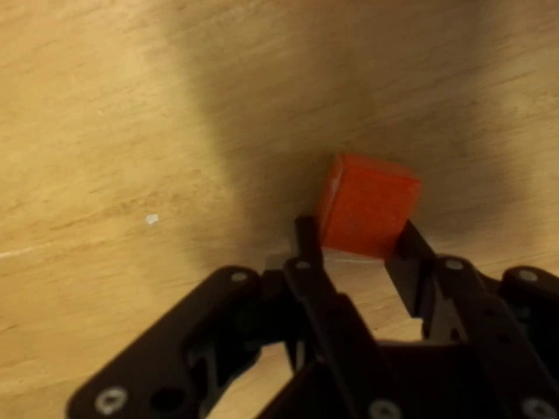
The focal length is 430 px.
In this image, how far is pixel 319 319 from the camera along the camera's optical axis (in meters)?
0.094

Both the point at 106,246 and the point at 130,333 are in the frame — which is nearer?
the point at 106,246

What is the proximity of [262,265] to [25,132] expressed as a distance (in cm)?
9.9

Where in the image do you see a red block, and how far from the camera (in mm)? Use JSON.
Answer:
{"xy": [370, 209], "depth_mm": 146}

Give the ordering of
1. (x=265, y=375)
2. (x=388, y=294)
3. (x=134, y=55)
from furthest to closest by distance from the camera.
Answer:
(x=265, y=375) → (x=388, y=294) → (x=134, y=55)

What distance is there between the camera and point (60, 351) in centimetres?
19.7

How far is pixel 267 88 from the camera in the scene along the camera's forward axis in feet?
0.472

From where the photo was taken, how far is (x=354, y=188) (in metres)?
0.143

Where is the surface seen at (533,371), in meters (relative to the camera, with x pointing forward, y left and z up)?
(0.076, -0.045, -0.029)

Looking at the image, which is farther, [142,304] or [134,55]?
[142,304]

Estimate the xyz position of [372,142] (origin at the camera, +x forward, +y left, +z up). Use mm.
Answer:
(152, -33, 24)

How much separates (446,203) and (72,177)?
0.140 meters

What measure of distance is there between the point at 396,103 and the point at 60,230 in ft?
0.445

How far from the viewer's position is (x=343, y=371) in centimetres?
7.6

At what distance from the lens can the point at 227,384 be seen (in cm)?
11.6

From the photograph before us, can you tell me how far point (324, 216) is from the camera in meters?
0.152

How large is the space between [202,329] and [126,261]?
90 mm

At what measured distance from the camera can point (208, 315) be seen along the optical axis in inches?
4.01
